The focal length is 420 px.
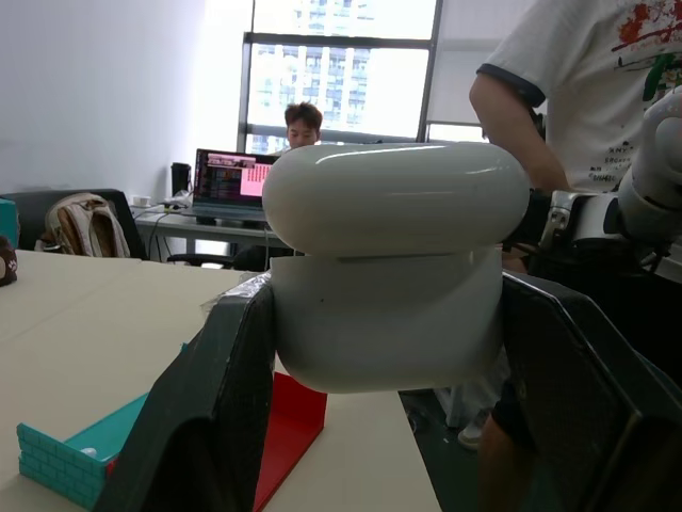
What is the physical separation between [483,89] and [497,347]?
0.72 m

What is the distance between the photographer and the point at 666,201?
10.70 inches

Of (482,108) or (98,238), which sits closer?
(482,108)

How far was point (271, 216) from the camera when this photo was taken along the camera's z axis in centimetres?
8.5

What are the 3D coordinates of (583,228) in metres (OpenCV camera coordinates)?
(0.204, -0.025, 0.337)

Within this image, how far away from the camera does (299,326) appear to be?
9.1cm

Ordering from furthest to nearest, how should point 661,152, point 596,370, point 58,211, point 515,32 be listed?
point 58,211 > point 515,32 > point 661,152 > point 596,370

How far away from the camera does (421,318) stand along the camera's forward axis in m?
0.09

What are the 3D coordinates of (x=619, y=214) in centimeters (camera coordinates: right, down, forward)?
(21.6, -3.4, 31.2)

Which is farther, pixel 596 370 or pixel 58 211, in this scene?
pixel 58 211

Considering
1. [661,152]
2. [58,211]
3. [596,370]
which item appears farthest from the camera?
[58,211]

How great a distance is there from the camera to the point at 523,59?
0.67m

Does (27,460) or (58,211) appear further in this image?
(58,211)

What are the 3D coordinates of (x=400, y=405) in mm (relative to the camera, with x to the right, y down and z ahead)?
(64, 140, 401)

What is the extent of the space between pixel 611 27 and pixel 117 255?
1.26 metres

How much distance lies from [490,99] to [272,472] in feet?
2.13

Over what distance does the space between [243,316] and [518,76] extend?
740mm

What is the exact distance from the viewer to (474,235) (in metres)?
0.08

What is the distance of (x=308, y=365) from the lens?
3.55 inches

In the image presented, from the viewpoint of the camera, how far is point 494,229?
8.2 centimetres

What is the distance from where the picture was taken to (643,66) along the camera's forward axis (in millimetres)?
605
